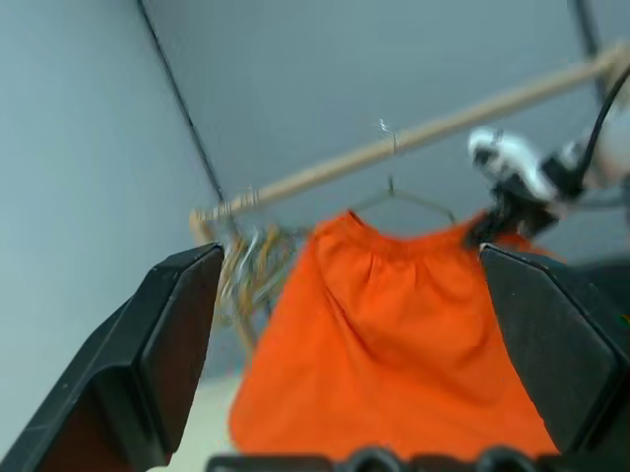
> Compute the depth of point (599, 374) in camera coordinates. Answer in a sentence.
Along the camera's viewing axis, point (599, 374) is 64mm out.
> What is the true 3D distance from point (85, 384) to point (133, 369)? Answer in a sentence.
Point (85, 384) and point (133, 369) sit about 7mm from each other.
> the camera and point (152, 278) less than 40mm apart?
no
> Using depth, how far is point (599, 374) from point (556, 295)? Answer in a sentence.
The segment joining point (599, 374) and point (556, 295) has a length of 16mm.
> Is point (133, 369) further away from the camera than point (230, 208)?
no
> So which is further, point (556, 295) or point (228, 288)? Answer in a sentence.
Given point (556, 295) and point (228, 288), the farther one from the lens is point (228, 288).
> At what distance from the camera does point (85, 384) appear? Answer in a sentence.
The distance from the camera to point (85, 384) is 58mm.
